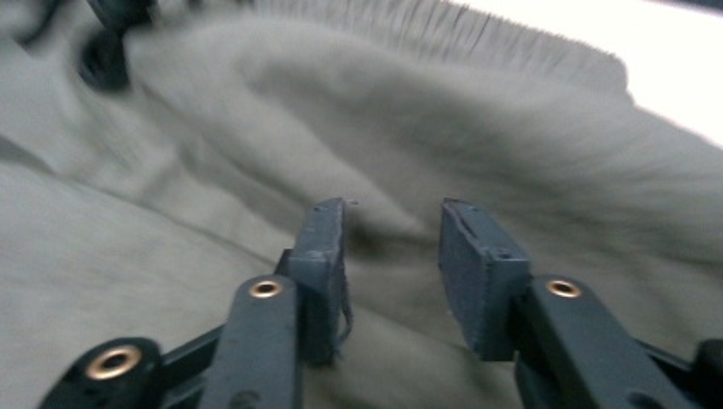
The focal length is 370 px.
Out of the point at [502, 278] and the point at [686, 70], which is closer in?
The point at [502, 278]
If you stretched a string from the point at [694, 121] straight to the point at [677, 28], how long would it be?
~7.7 cm
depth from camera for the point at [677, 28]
~19.9 cm
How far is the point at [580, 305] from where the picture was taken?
~6.3 cm
